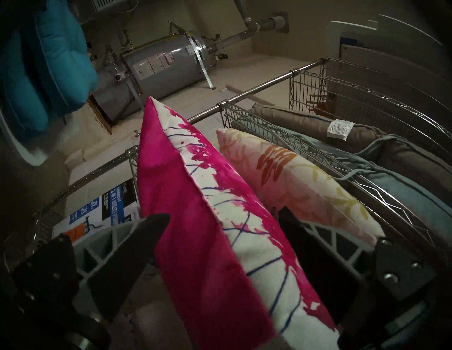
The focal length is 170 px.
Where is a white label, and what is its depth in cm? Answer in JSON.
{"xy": [339, 129], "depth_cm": 39.7}
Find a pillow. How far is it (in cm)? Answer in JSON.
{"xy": [239, 288], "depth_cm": 11.7}
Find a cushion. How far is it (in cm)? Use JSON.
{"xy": [73, 85], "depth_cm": 30.8}
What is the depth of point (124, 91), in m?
1.701
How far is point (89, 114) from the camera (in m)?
1.535
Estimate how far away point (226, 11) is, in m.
2.191
